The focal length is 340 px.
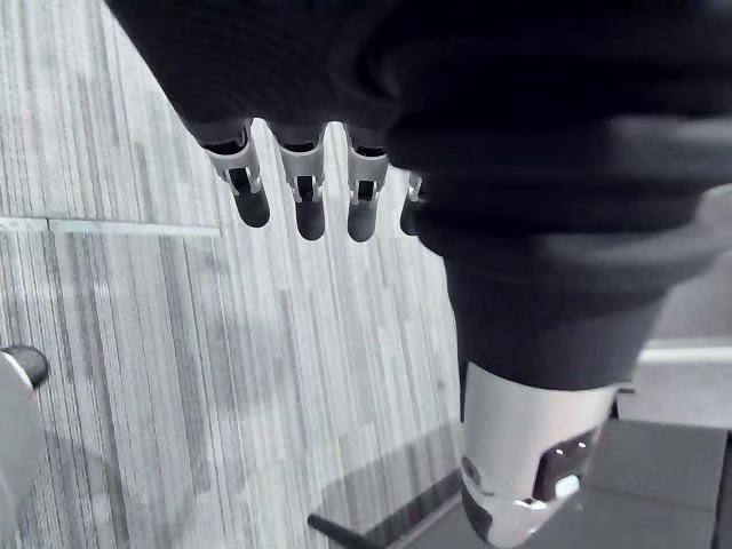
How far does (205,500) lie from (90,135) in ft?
2.053

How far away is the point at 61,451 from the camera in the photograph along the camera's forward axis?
0.479 m

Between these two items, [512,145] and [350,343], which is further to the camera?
[350,343]

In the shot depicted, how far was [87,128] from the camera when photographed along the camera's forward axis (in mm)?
539

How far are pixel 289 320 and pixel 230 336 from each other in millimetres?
126

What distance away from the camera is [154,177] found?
595 mm

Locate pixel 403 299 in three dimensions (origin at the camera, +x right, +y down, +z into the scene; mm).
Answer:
(81, 40, 962)

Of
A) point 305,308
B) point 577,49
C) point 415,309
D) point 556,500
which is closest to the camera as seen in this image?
point 577,49

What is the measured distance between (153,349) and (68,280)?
0.156m

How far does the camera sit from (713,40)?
0.036 metres

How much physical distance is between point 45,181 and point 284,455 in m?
0.608

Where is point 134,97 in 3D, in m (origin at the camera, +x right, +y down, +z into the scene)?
(-0.406, -0.317, 0.582)

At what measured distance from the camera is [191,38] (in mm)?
62

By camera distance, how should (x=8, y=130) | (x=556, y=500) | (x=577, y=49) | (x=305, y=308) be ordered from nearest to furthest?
(x=577, y=49)
(x=556, y=500)
(x=8, y=130)
(x=305, y=308)

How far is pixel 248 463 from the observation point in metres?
0.640

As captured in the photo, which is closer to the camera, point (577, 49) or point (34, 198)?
point (577, 49)

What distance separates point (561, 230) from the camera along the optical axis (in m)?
0.051

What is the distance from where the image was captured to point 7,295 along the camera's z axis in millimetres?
465

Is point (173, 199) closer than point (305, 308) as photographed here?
Yes

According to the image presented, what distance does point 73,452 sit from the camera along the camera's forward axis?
0.487m

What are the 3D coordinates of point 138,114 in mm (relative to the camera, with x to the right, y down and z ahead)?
(-400, -289, 585)

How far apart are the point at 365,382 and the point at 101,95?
2.455 feet

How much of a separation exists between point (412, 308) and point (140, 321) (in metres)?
0.645
